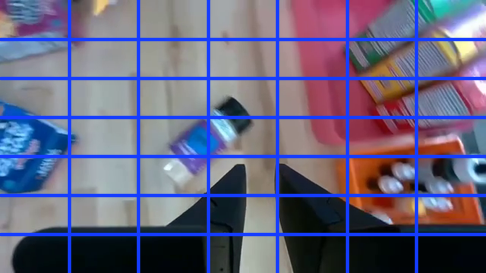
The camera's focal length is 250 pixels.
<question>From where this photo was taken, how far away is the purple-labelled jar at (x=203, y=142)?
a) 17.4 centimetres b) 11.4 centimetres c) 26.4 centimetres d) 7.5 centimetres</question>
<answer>c</answer>
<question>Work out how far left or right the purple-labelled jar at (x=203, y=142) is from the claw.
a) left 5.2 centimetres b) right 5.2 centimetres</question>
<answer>a</answer>
